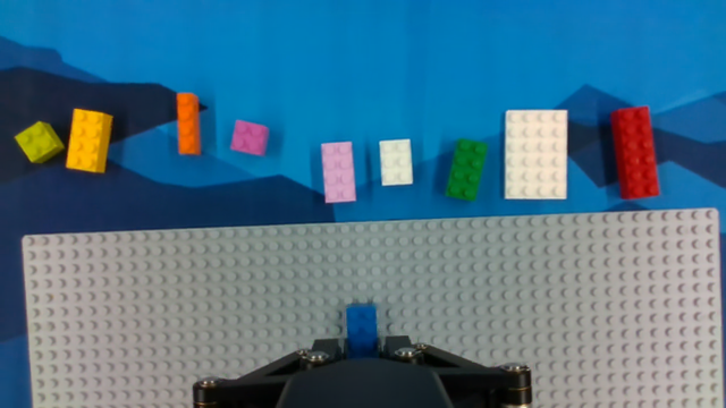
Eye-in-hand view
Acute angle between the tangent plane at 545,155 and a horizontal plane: 0 deg
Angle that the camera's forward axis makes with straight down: 1 deg
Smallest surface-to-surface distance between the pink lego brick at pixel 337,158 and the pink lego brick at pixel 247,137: 3.0 centimetres
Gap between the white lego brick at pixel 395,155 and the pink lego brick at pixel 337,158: 1.4 centimetres
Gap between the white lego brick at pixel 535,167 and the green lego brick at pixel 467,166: 1.2 centimetres
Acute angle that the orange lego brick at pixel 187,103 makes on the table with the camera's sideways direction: 90 deg
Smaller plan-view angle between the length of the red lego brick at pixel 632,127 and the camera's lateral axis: 81 deg
